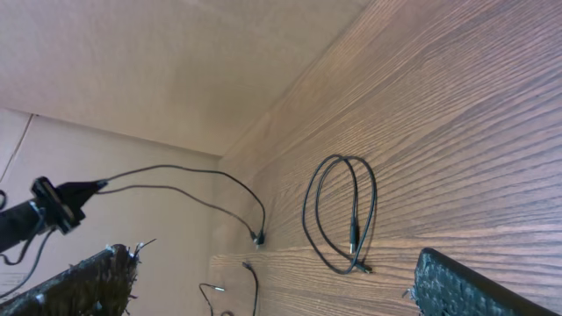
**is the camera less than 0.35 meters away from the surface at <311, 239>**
no

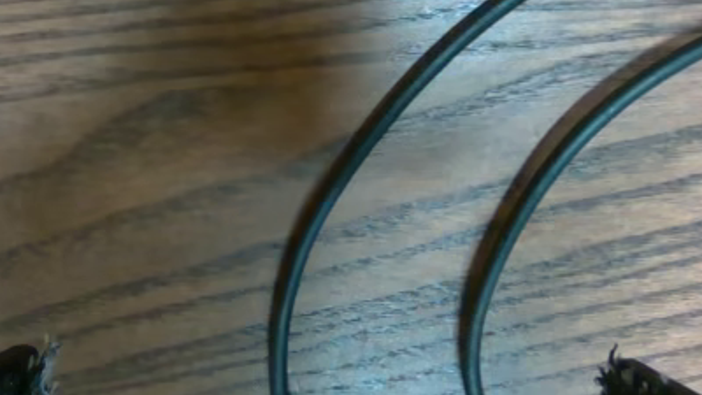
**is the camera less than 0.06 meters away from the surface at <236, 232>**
no

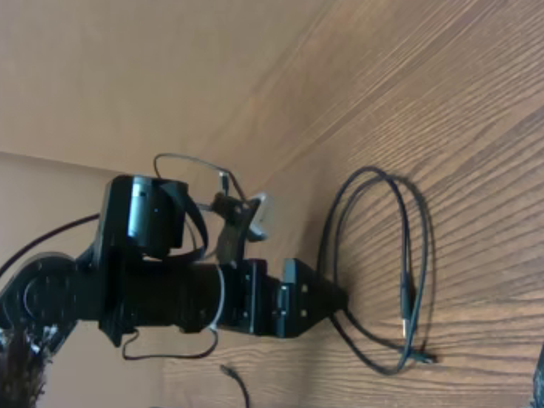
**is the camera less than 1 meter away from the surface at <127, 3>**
yes

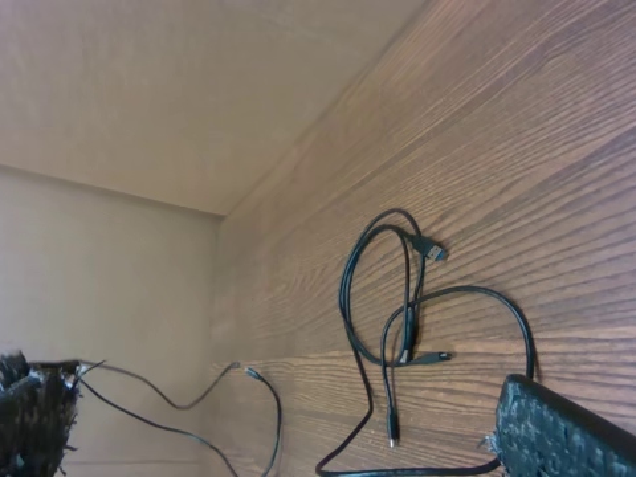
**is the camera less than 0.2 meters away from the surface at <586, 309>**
no

